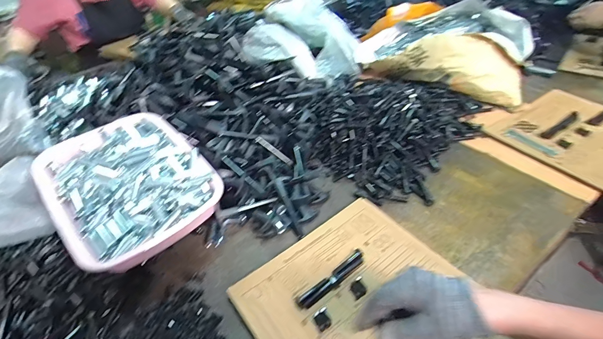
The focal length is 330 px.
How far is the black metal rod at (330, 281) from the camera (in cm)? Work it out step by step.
Edge pixels: (299, 307), (363, 254)
Actual span ≈ 13.0 cm
Span in pixels = √((363 - 299)² + (307 - 254)²) = 83 px
Distance = focal length × actual span / span in pixels = 330 × 13.0 / 83 = 51.7 cm
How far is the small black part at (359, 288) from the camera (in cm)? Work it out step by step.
Edge pixels: (353, 280), (363, 296)
Actual span ≈ 2.8 cm
Span in pixels = √((363 - 353)² + (296 - 280)²) = 19 px
Distance = focal length × actual span / span in pixels = 330 × 2.8 / 19 = 48.6 cm
